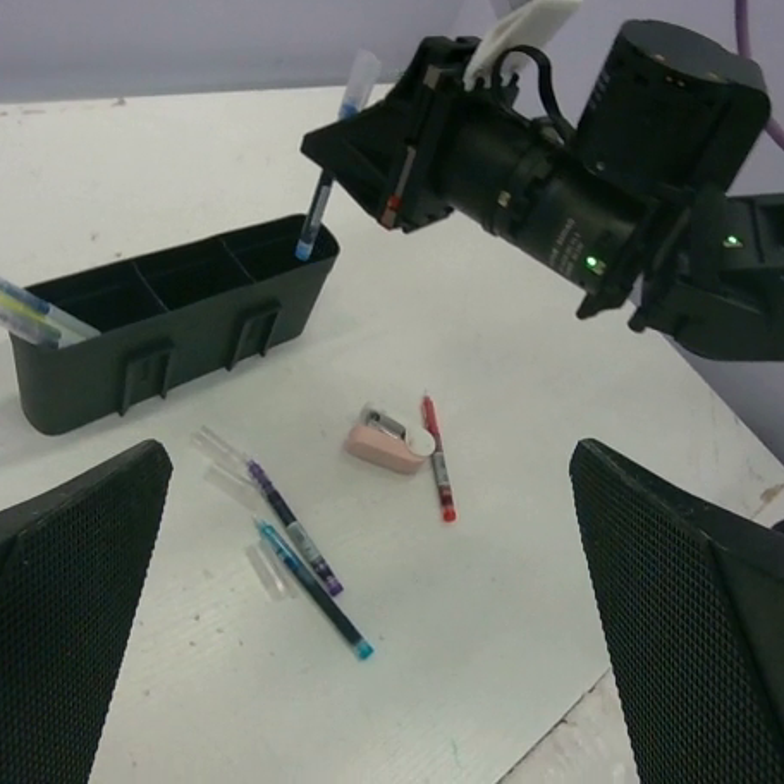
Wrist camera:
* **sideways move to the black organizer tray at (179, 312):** Left 5 inches
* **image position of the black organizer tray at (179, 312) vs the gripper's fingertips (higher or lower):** Higher
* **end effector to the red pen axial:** 12 inches
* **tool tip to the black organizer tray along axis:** 10 inches
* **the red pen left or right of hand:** Right
